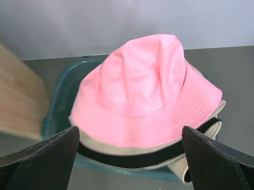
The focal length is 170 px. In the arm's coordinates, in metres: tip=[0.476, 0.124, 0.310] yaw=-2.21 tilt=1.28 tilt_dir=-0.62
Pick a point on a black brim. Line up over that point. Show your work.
Black brim: pixel (139, 159)
Where the gripper would land: (138, 157)
Error right in the image ≈ 0.000 m
Error up in the image ≈ -0.005 m
Image right, in the arm's axes = (cos(yaw), sin(yaw)) = (cos(-2.21), sin(-2.21)) = (-0.597, -0.803)
Image up, in the arm's axes = (-sin(yaw), cos(yaw)) = (0.803, -0.597)
Move = error right × image right + error up × image up = 0.000 × (-0.597, -0.803) + (-0.005) × (0.803, -0.597) = (-0.004, 0.003) m
New position = tip + move = (0.476, 0.124) + (-0.004, 0.003) = (0.472, 0.127) m
Distance to move = √((-0.004)² + 0.003²) = 0.005 m
Lined up already (within 0.02 m)? 0.005 < 0.02, so yes
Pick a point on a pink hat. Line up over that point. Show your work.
Pink hat: pixel (148, 92)
Where the gripper would land: (138, 157)
Error right in the image ≈ 0.020 m
Error up in the image ≈ 0.114 m
Image right, in the arm's axes = (cos(yaw), sin(yaw)) = (cos(-2.21), sin(-2.21)) = (-0.597, -0.803)
Image up, in the arm's axes = (-sin(yaw), cos(yaw)) = (0.803, -0.597)
Move = error right × image right + error up × image up = 0.020 × (-0.597, -0.803) + 0.114 × (0.803, -0.597) = (0.080, -0.084) m
New position = tip + move = (0.476, 0.124) + (0.080, -0.084) = (0.556, 0.040) m
Distance to move = √(0.080² + (-0.084)²) = 0.116 m
Lined up already (within 0.02 m)? 0.116 ≥ 0.02, so no
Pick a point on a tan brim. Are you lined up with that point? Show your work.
Tan brim: pixel (97, 145)
Where the gripper would land: (138, 157)
Error right in the image ≈ -0.086 m
Error up in the image ≈ 0.025 m
Image right, in the arm's axes = (cos(yaw), sin(yaw)) = (cos(-2.21), sin(-2.21)) = (-0.597, -0.803)
Image up, in the arm's axes = (-sin(yaw), cos(yaw)) = (0.803, -0.597)
Move = error right × image right + error up × image up = -0.086 × (-0.597, -0.803) + 0.025 × (0.803, -0.597) = (0.071, 0.054) m
New position = tip + move = (0.476, 0.124) + (0.071, 0.054) = (0.547, 0.178) m
Distance to move = √(0.071² + 0.054²) = 0.089 m
Lined up (within 0.02 m)? 0.089 ≥ 0.02, so no
